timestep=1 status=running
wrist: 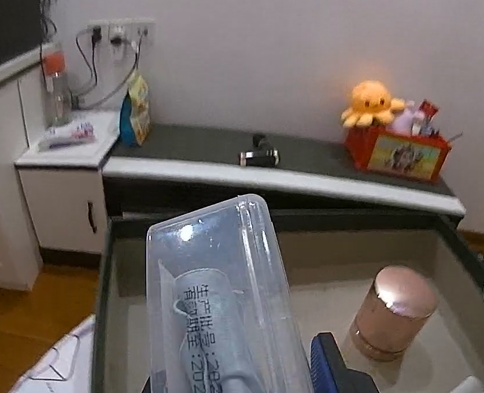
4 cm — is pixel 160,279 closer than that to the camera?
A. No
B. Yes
A.
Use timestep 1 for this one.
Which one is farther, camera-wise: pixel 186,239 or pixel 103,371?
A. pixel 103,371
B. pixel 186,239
A.
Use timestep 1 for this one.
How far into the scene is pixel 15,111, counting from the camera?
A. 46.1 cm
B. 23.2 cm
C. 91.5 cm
C.
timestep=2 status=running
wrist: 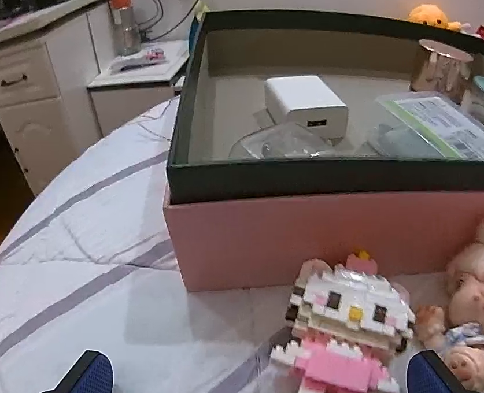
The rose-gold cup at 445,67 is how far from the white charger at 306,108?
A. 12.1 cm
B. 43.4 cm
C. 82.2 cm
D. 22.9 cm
A.
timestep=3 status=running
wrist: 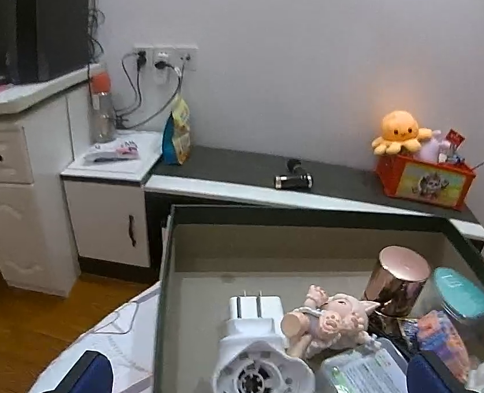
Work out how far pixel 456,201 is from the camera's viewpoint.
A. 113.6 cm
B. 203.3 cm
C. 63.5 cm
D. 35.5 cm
A.
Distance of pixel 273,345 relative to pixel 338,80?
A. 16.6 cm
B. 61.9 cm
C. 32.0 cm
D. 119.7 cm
D.
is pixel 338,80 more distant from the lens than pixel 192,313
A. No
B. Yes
B.
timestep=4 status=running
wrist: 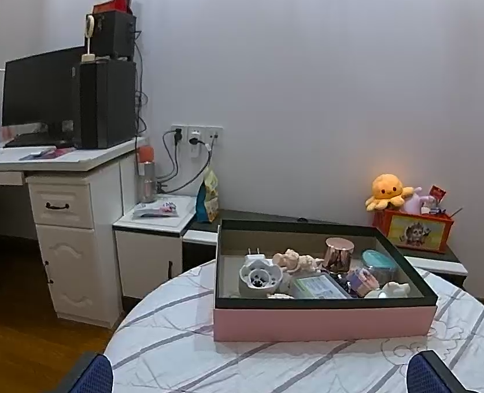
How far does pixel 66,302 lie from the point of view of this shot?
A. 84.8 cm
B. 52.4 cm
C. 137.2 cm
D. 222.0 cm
C.
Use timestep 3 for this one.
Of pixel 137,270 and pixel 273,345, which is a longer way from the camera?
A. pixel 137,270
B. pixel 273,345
A.
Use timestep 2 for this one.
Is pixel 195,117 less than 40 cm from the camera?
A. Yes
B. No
A.
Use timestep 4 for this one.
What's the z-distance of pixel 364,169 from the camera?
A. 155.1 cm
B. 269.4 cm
A.
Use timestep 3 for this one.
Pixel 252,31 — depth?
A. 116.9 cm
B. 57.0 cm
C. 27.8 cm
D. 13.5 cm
A.
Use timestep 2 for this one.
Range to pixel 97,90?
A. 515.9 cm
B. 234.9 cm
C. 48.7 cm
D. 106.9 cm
D.
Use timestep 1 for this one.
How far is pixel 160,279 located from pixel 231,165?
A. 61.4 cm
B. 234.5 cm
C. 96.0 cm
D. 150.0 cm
C.
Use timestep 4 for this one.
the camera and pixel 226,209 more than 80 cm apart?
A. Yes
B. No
A.
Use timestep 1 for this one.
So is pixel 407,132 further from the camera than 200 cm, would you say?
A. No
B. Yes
A.
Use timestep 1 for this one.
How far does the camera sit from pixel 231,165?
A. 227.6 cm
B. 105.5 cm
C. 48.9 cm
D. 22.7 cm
B.
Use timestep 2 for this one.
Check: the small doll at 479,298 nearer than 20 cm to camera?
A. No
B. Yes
B.
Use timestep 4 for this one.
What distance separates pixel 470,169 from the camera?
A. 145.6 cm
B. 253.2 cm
A.
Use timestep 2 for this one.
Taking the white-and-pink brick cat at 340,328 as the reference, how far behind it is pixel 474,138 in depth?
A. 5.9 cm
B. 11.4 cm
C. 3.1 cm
A.
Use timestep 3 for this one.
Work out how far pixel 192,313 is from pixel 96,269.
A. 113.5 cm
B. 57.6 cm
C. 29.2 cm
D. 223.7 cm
A.
